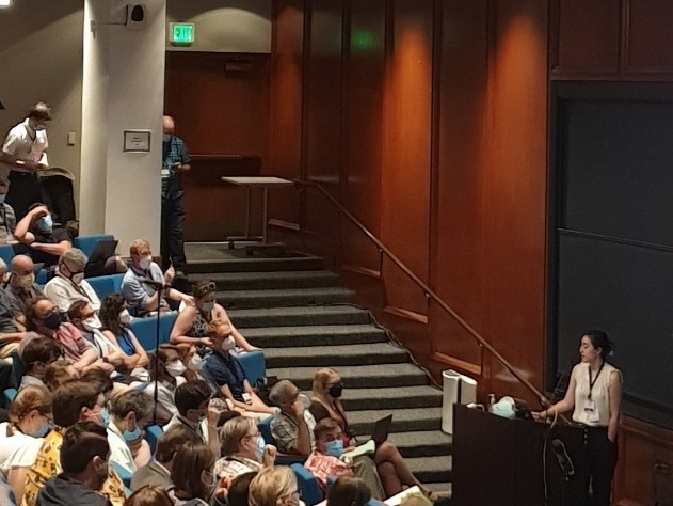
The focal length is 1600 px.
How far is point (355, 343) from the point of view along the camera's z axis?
45.6ft

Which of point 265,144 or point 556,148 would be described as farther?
point 265,144

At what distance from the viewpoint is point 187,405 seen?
25.1 ft

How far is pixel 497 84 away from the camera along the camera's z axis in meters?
12.3

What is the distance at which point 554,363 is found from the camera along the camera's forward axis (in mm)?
11541

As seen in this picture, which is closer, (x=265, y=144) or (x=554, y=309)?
(x=554, y=309)

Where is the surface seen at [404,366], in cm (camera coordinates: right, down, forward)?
(58, 97, 1358)

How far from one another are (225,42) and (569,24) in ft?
19.2

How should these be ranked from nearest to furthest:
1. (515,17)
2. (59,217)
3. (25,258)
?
(25,258) → (515,17) → (59,217)

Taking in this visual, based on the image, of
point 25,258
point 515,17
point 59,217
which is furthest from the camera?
point 59,217

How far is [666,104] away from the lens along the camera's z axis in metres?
10.2

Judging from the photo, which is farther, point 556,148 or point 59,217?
point 59,217

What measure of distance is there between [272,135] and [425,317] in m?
3.93

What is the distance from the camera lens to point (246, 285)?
48.0 ft

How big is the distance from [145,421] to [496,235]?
207 inches

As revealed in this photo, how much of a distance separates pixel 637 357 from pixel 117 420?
4.39 metres

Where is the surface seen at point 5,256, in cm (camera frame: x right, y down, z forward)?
(-246, 3, 1191)

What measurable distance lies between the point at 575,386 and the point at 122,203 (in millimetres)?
4933

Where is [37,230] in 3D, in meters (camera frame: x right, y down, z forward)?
(-2.33, -0.18, 12.44)

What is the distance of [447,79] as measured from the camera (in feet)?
43.0

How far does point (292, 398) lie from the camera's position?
9.02 metres

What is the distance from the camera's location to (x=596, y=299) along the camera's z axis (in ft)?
36.1

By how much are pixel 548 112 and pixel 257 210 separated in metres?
5.73
